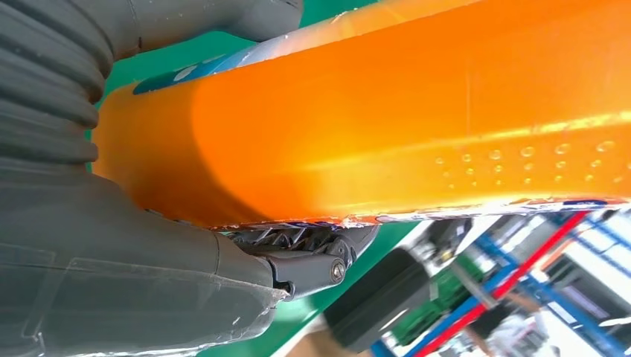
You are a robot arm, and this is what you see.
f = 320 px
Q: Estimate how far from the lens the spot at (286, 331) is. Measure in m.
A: 0.693 m.
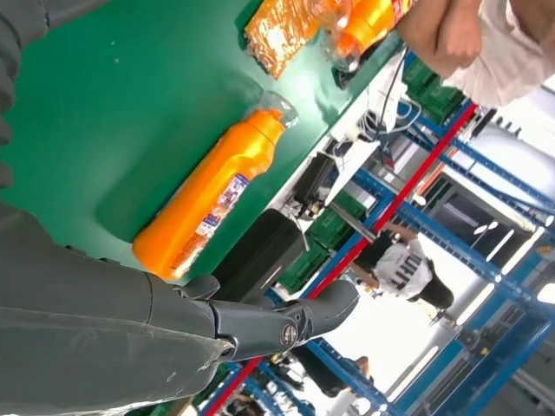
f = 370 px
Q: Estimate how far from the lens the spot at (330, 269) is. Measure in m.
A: 2.780 m.
